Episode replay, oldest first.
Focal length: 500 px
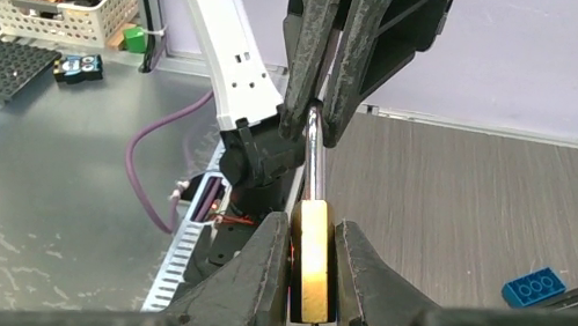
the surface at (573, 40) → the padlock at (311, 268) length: 75.3 cm
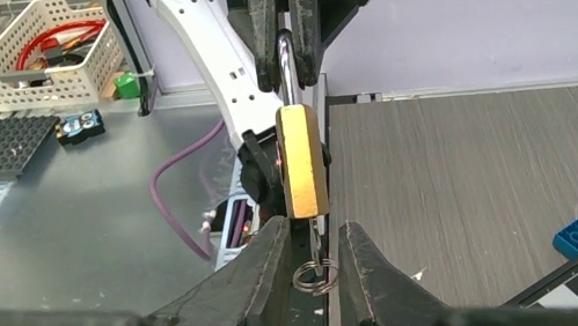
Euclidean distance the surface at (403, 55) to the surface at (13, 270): 64.0 cm
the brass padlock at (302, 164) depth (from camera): 13.6 cm
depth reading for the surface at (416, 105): 75.6 cm
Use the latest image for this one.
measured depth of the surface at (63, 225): 68.6 cm
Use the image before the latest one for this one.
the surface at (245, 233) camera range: 60.1 cm
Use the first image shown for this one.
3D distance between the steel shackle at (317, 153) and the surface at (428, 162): 60.0 cm
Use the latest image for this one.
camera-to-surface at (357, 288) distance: 9.3 cm
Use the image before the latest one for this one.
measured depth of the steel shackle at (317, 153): 14.4 cm
